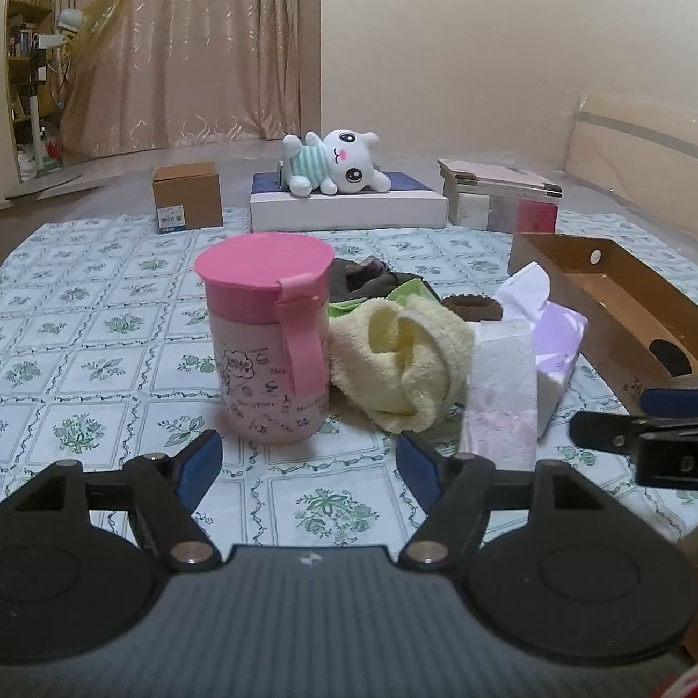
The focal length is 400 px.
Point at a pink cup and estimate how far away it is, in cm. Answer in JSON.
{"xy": [265, 282], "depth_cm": 22.1}
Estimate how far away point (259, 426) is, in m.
0.285
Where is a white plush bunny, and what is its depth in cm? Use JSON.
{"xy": [336, 163], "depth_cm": 63.3}
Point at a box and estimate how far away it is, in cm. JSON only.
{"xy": [187, 202], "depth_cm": 66.6}
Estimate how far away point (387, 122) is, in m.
1.371
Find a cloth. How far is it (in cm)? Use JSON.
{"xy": [402, 360], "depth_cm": 27.3}
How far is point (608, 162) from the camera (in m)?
1.254
